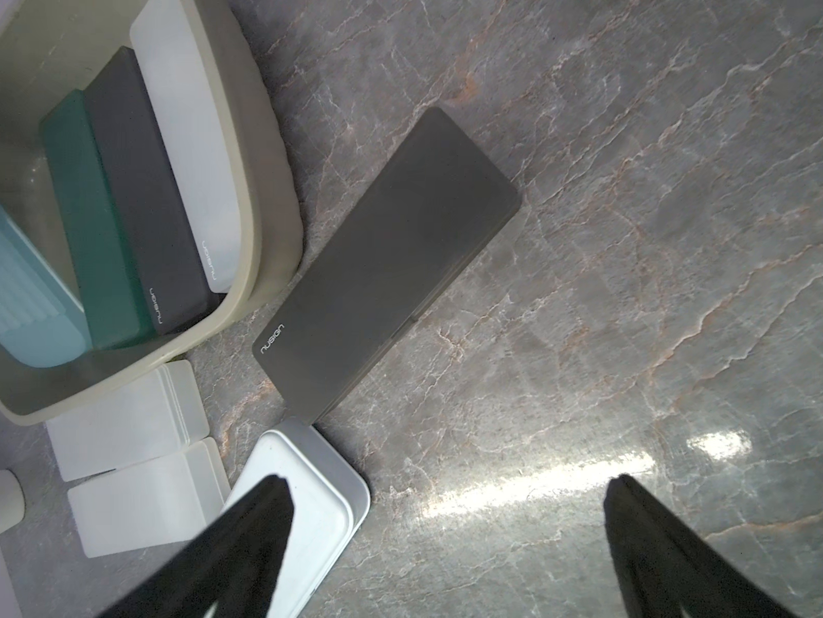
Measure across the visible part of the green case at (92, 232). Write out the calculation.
Actual span ≈ 19.1 cm
Edge pixels: (56, 106), (126, 346)
Apparent span = sqrt((126 - 56)^2 + (346 - 106)^2) = 250 px
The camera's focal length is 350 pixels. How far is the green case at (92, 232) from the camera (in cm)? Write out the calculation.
Distance = focal length * actual span / apparent span = 350 * 19.1 / 250 = 26.7 cm
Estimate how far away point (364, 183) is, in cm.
22.9
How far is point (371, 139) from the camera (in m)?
0.224
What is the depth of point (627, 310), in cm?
18.2
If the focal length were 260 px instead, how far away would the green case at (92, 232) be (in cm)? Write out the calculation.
Distance = focal length * actual span / apparent span = 260 * 19.1 / 250 = 19.9 cm
